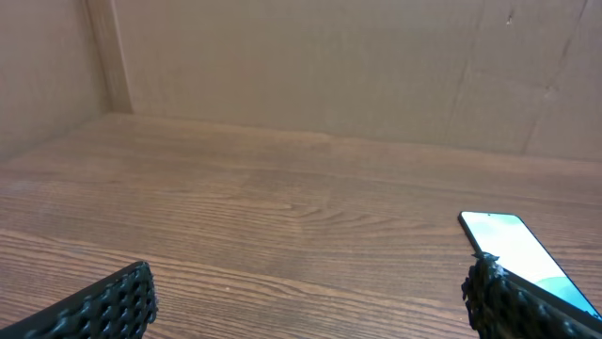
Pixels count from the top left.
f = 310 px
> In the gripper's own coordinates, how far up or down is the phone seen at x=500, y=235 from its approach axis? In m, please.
Move 0.15 metres down.
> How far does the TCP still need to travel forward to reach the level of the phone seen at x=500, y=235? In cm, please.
About 21 centimetres along the axis.
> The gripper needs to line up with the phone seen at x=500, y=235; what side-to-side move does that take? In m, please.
From here, 0.23 metres right.
